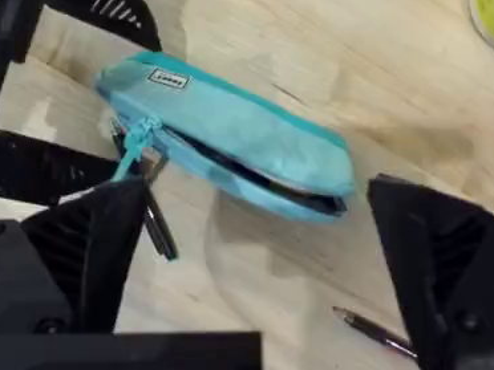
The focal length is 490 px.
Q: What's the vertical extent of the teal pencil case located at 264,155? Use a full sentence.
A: As it sits, the teal pencil case located at 264,155 is 100 millimeters tall.
